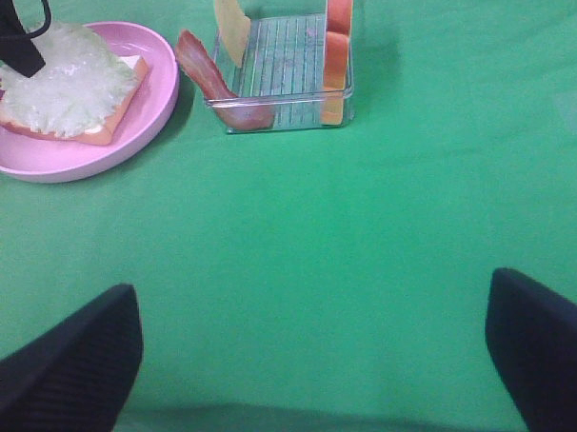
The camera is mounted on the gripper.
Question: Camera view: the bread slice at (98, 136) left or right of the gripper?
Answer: left

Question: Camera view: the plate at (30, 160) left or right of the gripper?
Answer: left

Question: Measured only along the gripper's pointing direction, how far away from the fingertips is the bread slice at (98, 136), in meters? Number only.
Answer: 0.330

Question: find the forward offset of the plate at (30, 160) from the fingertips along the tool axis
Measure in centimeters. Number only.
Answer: 32.8

